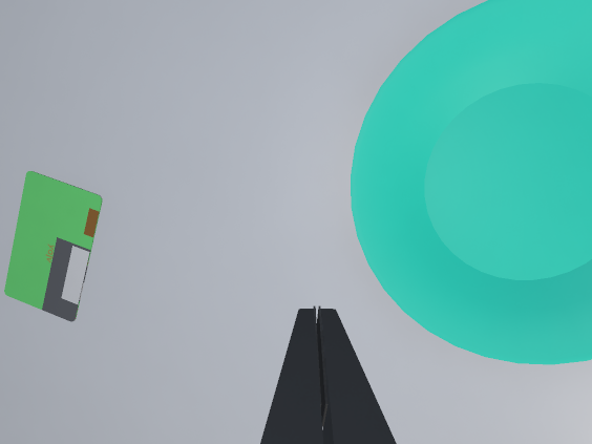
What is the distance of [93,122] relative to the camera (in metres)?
0.23

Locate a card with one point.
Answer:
(53, 245)

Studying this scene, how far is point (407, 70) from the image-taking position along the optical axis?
183 millimetres

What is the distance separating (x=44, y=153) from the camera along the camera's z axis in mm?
242

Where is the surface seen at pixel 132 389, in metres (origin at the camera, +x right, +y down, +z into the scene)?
(-0.105, 0.108, 0.252)

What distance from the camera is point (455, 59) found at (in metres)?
0.18

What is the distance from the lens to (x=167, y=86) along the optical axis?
0.22 m

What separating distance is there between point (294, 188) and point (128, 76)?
0.382ft

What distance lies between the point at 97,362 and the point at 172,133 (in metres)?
0.16

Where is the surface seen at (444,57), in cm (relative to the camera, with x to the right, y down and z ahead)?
(6.9, -7.6, 18.2)

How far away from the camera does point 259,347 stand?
0.23 m

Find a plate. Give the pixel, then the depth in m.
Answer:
(553, 174), 0.191 m

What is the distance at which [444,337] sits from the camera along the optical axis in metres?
0.19

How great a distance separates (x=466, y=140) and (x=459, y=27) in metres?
0.05

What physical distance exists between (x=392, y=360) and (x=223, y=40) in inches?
7.90

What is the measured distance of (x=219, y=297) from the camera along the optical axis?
234mm
